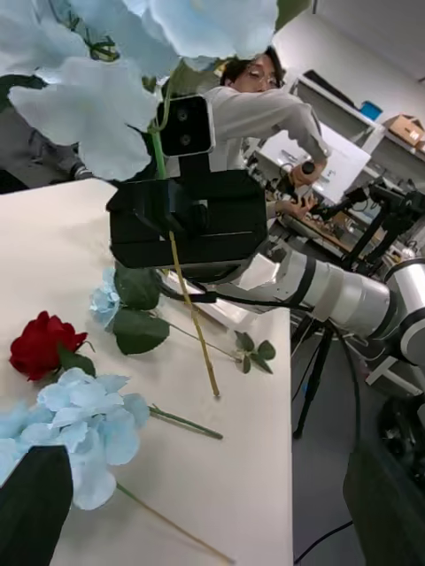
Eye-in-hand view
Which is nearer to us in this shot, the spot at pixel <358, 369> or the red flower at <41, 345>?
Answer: The red flower at <41, 345>
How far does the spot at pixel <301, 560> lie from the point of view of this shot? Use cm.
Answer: 132.3 centimetres
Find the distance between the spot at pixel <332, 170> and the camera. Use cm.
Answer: 259.2 centimetres
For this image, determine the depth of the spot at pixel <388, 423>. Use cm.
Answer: 216.7 centimetres
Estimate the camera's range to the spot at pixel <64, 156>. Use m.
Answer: 2.128 metres
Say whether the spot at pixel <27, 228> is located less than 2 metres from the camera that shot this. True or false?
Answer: True
